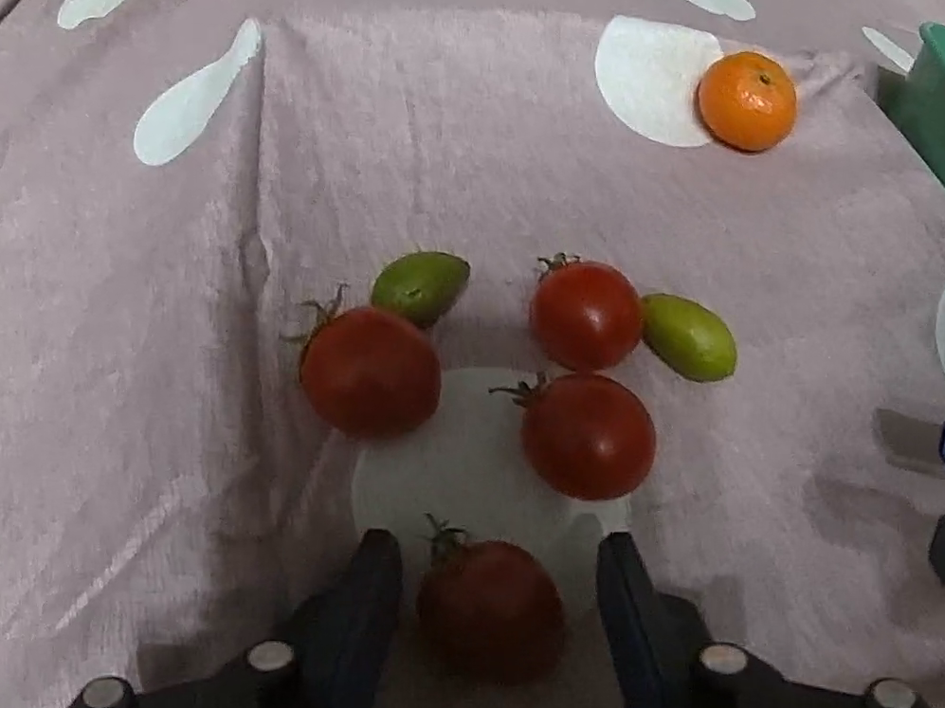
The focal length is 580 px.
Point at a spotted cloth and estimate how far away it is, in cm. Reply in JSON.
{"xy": [219, 79], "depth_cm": 16.8}
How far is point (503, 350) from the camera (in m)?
0.157
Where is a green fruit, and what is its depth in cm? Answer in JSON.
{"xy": [687, 335], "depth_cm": 15.2}
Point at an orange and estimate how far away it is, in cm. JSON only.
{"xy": [745, 96], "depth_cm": 19.8}
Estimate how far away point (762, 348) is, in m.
0.171
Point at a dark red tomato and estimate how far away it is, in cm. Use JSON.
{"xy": [588, 310], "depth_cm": 14.2}
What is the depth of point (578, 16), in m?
0.200
